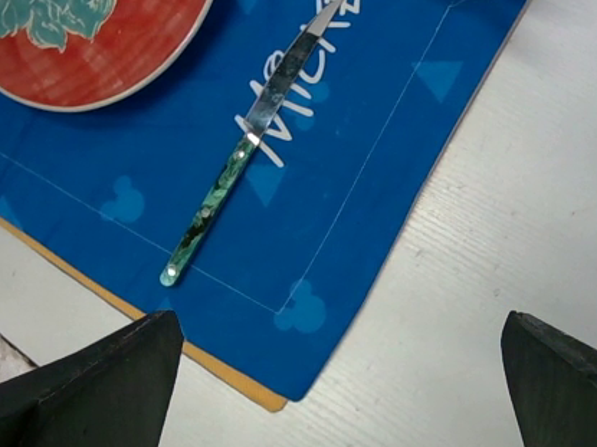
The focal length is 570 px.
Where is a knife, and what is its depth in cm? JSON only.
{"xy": [274, 94], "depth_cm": 39.4}
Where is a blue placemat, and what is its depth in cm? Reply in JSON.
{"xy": [107, 186], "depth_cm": 41.2}
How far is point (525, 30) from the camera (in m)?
0.367
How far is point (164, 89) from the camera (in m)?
0.411
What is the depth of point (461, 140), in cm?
36.7
